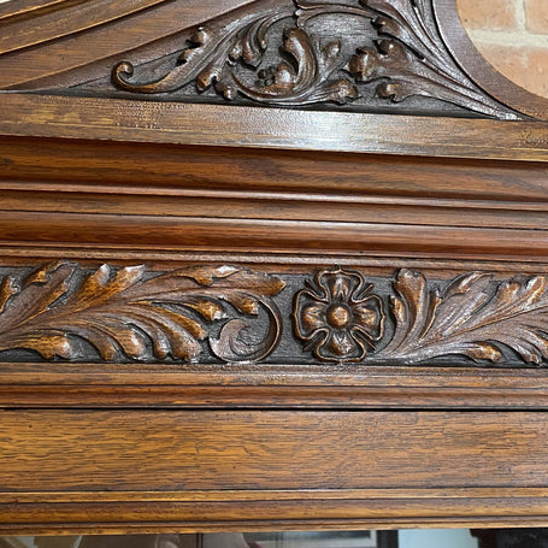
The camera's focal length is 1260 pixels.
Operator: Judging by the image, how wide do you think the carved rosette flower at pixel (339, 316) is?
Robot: 7.7 cm
